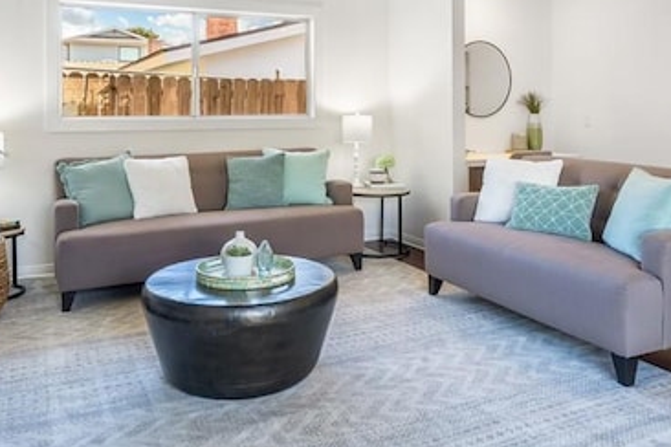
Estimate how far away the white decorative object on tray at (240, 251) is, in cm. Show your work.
Edges: (239, 230), (238, 278)
True size: about 21.0 cm
Apparent size = sqrt((239 - 238)^2 + (278 - 230)^2) = 48 px
Focal length: about 610 px
Distance = focal length * true size / apparent size = 610 * 21.0 / 48 = 266.9 cm
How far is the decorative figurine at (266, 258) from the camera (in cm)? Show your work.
Edges: (264, 239), (264, 276)
True size: about 17.1 cm
Apparent size = 276 - 239 = 37 px
Distance = focal length * true size / apparent size = 610 * 17.1 / 37 = 281.9 cm
